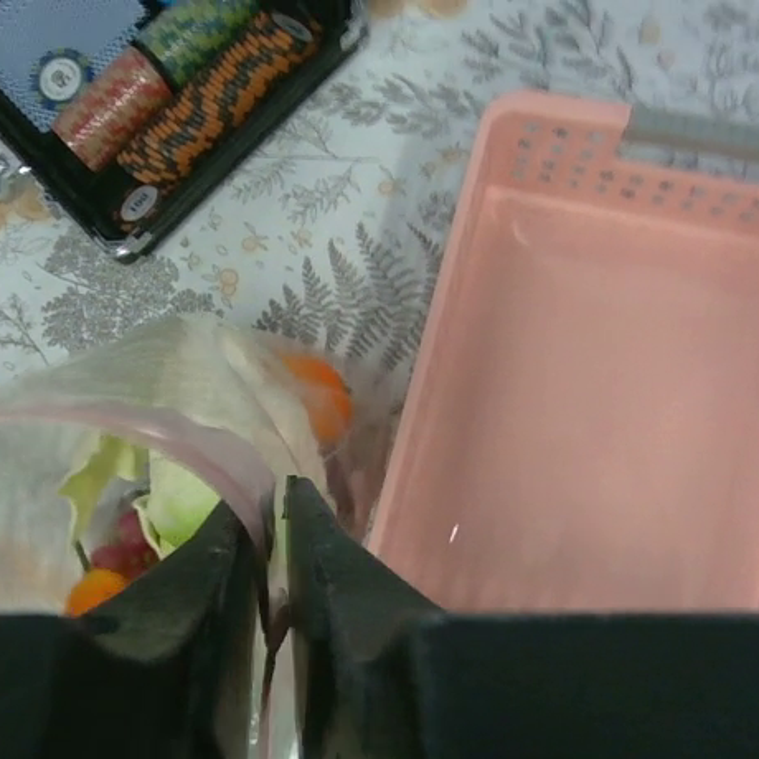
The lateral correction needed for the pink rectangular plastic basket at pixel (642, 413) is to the right.
